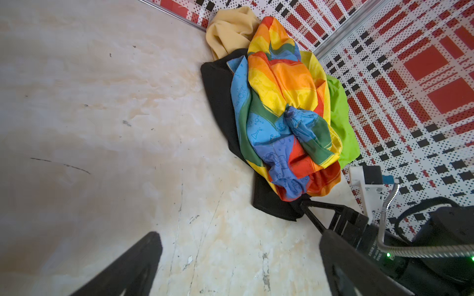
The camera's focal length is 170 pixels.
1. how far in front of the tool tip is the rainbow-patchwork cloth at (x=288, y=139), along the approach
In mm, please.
Only counting the approach direction, the rainbow-patchwork cloth at (x=288, y=139) is forward of the fingertip plane by 212 mm.
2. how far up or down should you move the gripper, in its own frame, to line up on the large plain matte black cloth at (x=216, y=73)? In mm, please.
The up/down move of the end effector in its own frame that lines it up with the large plain matte black cloth at (x=216, y=73) is 60 mm up.
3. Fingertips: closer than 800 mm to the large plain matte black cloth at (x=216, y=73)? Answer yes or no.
yes
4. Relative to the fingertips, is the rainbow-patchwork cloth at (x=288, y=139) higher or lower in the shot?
The rainbow-patchwork cloth at (x=288, y=139) is higher in the shot.
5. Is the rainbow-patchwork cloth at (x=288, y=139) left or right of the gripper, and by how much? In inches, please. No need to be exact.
Laterally, the rainbow-patchwork cloth at (x=288, y=139) lies away from the gripper tips by 4 in to the right.
